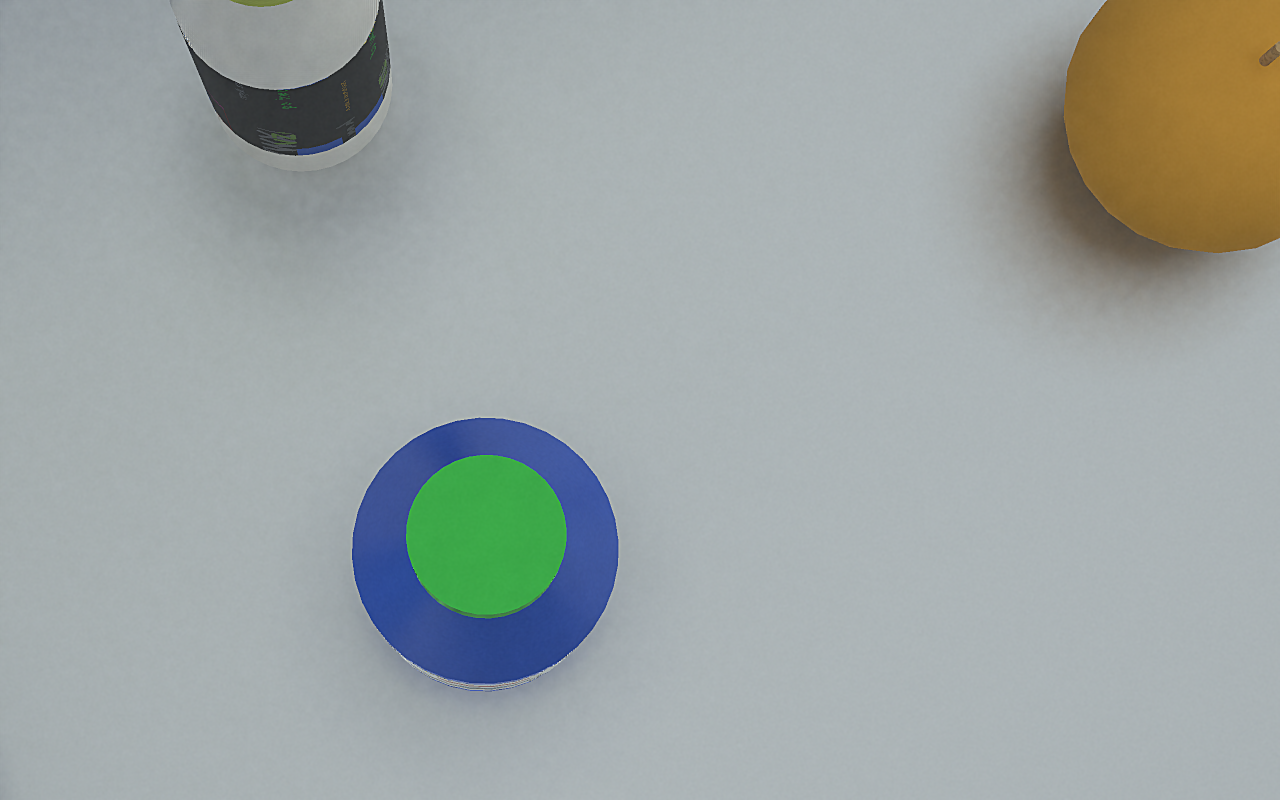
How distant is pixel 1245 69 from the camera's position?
486 millimetres

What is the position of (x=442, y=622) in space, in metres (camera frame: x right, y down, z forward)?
(-0.038, 0.043, 0.430)

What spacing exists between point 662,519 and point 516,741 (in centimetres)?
6.2

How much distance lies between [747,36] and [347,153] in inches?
4.04

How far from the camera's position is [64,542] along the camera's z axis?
20.32 inches

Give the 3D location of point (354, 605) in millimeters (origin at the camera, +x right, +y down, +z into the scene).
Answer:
(-67, 48, 519)

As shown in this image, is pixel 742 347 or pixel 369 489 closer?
pixel 369 489

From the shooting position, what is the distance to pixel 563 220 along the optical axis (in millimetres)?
536

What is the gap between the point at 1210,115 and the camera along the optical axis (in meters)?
0.487

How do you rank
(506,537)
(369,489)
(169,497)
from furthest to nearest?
(169,497), (369,489), (506,537)

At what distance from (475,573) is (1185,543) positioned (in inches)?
8.00

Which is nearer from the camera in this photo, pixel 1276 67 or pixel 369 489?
pixel 369 489

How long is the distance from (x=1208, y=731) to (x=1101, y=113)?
0.150 metres

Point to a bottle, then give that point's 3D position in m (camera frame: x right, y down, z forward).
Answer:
(485,553), at (-0.029, 0.029, 0.414)

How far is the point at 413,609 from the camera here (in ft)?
1.419

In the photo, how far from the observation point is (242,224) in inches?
20.89

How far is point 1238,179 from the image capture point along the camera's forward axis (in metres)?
0.491

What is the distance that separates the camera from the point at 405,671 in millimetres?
517
